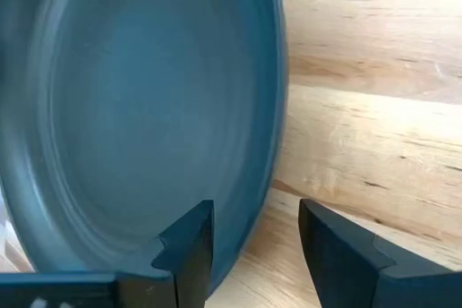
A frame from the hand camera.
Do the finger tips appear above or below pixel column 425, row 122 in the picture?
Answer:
below
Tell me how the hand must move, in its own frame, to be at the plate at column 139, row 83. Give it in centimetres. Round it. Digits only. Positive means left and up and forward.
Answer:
7, 4, 9
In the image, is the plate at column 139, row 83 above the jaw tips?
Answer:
yes
